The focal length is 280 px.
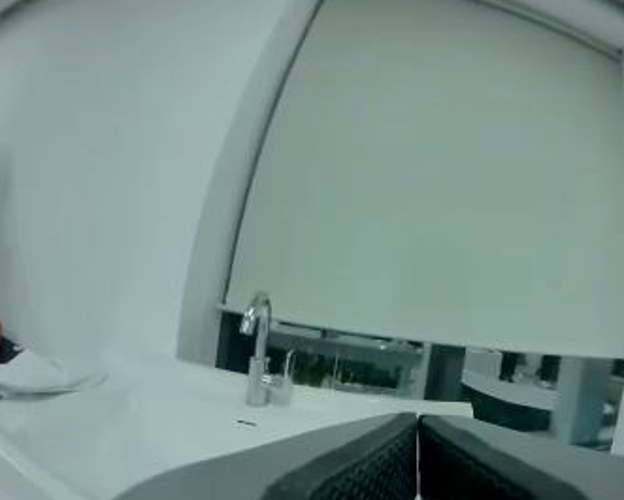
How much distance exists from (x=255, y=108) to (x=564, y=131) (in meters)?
1.15

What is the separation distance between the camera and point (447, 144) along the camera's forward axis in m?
0.86

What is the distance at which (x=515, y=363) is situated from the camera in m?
1.23

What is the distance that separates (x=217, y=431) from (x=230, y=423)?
0.03 m

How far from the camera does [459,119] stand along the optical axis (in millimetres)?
866

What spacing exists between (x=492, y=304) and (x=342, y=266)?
1.625 ft

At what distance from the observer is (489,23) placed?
921 millimetres

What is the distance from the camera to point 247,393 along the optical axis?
615 mm

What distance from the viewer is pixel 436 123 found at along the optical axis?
2.885 feet

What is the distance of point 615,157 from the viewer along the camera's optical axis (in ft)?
2.36

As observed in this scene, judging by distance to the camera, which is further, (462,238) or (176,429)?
(462,238)

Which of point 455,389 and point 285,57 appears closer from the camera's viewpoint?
point 455,389

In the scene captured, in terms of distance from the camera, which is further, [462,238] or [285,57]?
[285,57]

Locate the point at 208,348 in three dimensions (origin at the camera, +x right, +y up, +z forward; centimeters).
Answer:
(-32.9, -29.1, 87.7)

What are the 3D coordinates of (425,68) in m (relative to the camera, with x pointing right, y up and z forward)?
(0.375, 0.697, 0.924)

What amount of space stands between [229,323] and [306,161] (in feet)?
1.92

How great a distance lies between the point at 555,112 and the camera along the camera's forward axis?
2.630 feet
